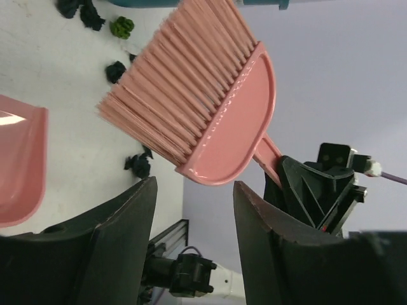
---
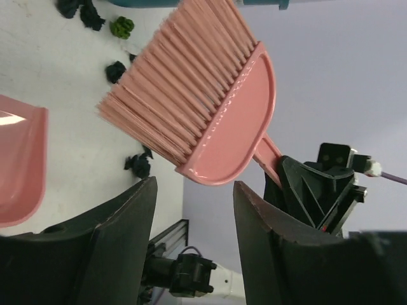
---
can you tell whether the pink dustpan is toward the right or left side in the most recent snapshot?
left

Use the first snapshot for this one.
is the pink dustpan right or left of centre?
left

